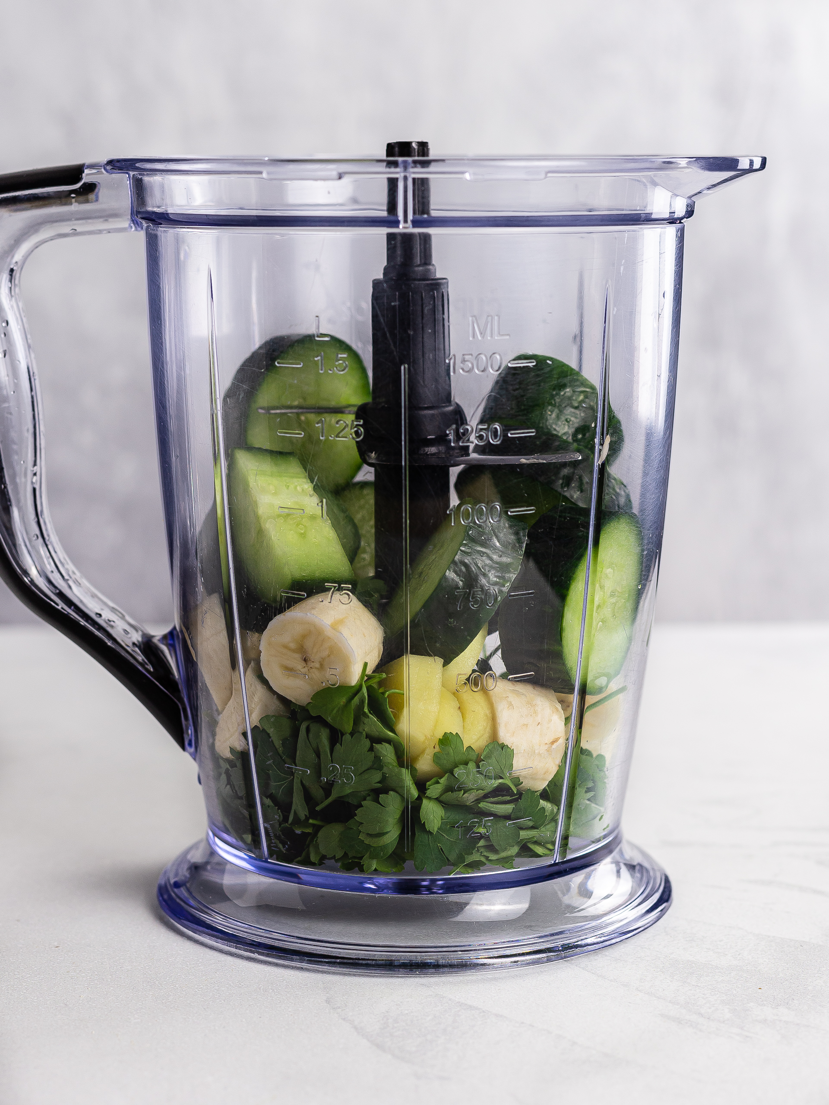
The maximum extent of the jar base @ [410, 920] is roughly 13.8 cm.
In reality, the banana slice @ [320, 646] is 3.2 cm wide.
